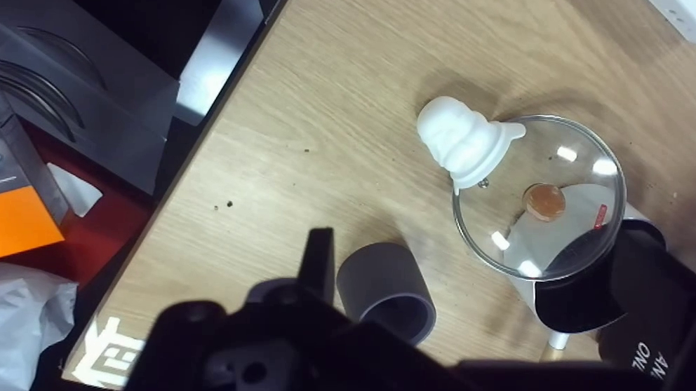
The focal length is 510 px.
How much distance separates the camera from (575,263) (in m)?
0.536

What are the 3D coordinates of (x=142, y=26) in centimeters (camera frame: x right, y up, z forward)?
(-42.8, 35.6, 110.5)

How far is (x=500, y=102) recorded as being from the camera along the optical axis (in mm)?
510

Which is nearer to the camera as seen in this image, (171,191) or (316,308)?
(316,308)

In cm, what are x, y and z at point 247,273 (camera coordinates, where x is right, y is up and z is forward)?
(-10.8, -8.5, 56.8)

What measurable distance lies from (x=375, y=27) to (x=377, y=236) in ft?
0.758

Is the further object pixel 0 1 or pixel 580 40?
pixel 0 1

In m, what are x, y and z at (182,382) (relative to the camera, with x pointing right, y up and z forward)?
(-0.028, -0.032, 0.090)

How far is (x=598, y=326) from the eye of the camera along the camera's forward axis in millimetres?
604

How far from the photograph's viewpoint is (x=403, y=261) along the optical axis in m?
0.564

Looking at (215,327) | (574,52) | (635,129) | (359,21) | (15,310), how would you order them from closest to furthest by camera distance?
(215,327), (359,21), (574,52), (635,129), (15,310)

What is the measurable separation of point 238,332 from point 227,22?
42.91 inches

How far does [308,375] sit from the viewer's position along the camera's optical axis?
0.350 ft

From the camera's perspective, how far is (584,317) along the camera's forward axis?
2.018ft

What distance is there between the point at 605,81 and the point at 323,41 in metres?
0.298

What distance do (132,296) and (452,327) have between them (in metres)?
0.394

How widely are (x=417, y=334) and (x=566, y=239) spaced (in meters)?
0.190

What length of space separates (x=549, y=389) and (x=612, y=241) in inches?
19.51

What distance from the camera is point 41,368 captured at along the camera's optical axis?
29.59 inches

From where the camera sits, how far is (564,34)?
48.3 cm

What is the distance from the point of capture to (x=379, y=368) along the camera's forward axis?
8.6 centimetres

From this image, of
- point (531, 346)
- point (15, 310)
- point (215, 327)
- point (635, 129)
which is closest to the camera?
point (215, 327)
